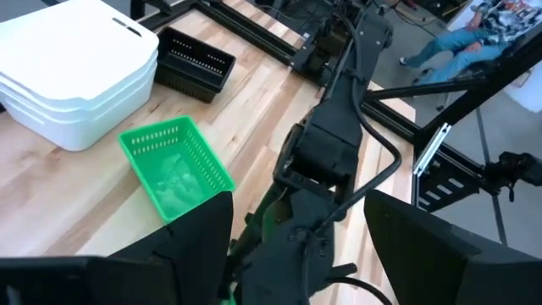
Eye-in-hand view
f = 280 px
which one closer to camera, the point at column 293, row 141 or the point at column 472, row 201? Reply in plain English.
Closer: the point at column 293, row 141

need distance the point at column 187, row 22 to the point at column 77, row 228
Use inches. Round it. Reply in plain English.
Roughly 22 inches.

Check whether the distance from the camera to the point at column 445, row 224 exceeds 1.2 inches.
yes

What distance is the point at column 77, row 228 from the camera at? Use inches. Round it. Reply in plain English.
14 inches.

